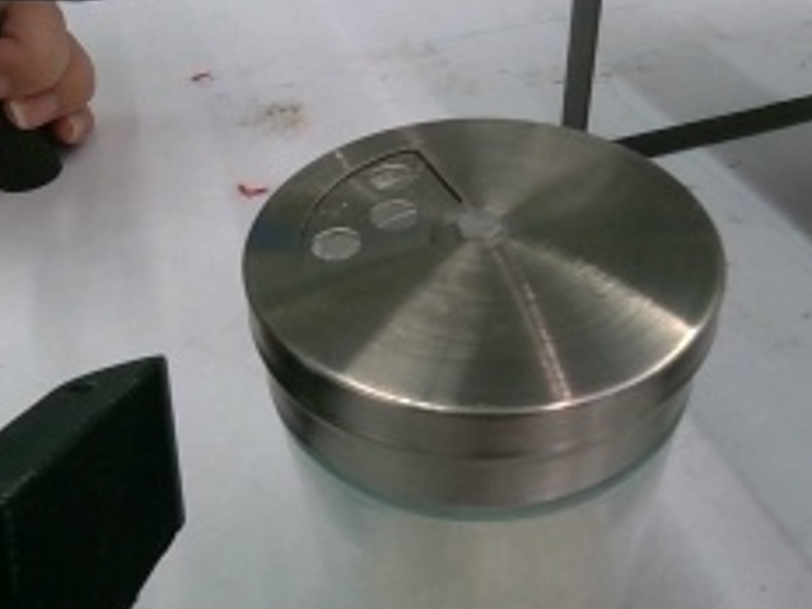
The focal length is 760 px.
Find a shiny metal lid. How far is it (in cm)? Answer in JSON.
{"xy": [488, 267], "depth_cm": 7.4}
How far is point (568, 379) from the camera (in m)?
0.064
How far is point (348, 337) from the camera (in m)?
0.067
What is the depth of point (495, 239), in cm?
7.7
